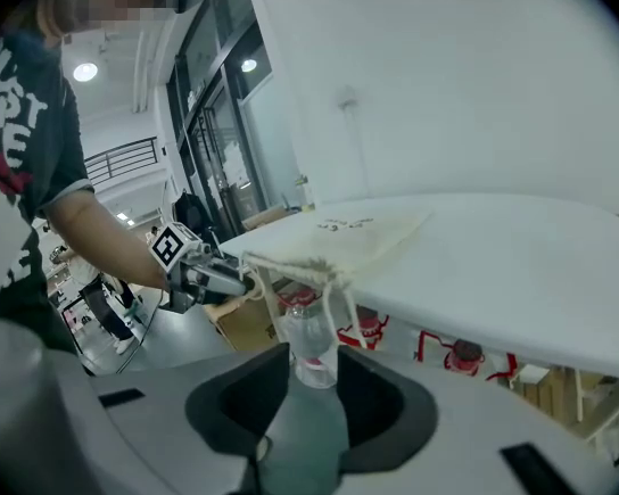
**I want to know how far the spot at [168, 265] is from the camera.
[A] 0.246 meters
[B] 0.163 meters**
[A]

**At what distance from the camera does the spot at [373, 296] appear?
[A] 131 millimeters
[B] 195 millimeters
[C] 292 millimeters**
[A]

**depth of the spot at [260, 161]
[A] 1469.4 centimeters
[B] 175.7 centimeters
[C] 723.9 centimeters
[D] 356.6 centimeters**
[B]

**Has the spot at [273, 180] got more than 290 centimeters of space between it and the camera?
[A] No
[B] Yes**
[A]

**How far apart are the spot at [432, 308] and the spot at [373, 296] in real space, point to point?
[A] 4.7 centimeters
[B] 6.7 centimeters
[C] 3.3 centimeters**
[A]

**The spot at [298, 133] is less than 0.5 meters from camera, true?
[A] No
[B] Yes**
[A]

